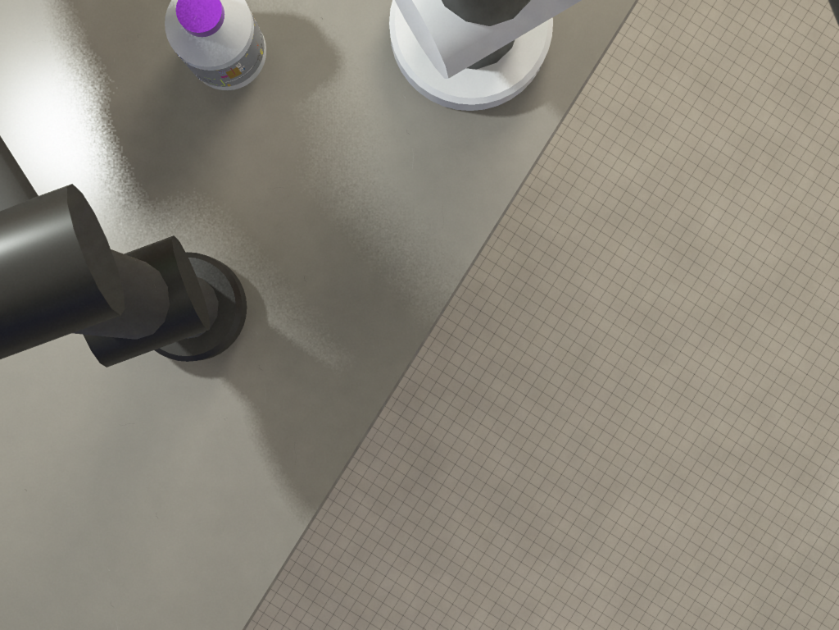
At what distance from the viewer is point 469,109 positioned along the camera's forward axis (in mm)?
992

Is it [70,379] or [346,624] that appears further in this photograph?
[346,624]

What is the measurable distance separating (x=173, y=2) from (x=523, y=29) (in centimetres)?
24.3

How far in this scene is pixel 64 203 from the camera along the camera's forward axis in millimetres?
556

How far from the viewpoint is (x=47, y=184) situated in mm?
1001

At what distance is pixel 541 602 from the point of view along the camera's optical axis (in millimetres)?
1694

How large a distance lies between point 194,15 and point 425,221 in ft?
0.764

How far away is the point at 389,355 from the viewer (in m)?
1.000

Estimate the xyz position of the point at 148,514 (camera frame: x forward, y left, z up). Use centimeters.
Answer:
(99.8, 20.1, -14.8)

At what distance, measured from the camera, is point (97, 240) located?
586 millimetres

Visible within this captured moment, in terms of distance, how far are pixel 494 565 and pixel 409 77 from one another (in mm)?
875

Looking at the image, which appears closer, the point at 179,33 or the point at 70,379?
the point at 179,33

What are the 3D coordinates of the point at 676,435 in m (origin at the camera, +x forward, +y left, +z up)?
(1.697, -0.324, -0.153)

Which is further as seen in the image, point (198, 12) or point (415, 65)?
point (415, 65)

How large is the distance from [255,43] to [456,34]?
189 mm

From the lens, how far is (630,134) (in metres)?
1.703

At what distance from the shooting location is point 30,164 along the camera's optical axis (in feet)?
3.286

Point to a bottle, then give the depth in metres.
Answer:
(216, 41), 0.897 metres
